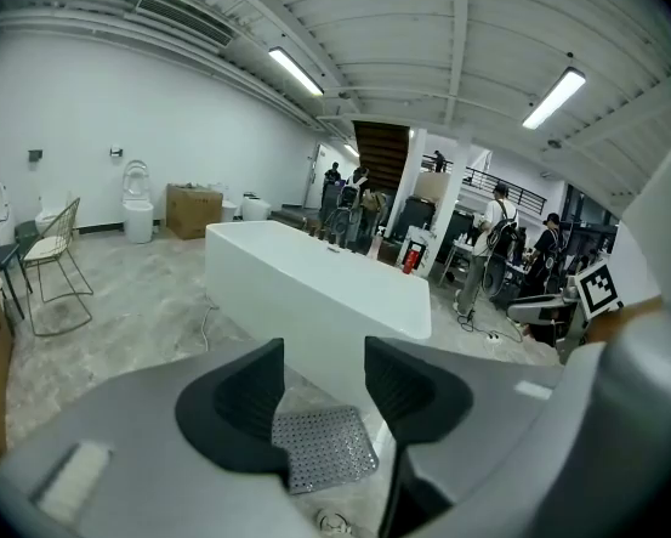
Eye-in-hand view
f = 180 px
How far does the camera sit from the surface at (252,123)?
Around 2.71 m.

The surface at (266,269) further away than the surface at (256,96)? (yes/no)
No.

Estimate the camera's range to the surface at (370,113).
Around 3.04 m.

